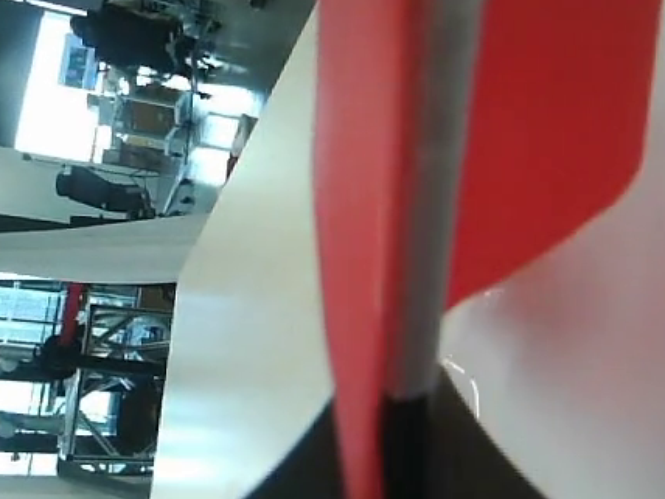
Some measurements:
The camera's distance to pixel (636, 341) comes out to 14.9 cm.
For pixel (19, 488) versus pixel (555, 473), closer to the camera is pixel (555, 473).
Measured in 3D, the distance from pixel (636, 341) to pixel (235, 190) is 49.8 cm.
The camera is separated from pixel (415, 422) by 9.6 cm.
The camera is separated from pixel (536, 268) by 18.6 cm.
Pixel (536, 268) and pixel (238, 213) are 43.1 cm apart.
The camera is separated from pixel (235, 190) by 62.4 cm.
The image puts pixel (238, 213) at a depth of 59.8 cm.
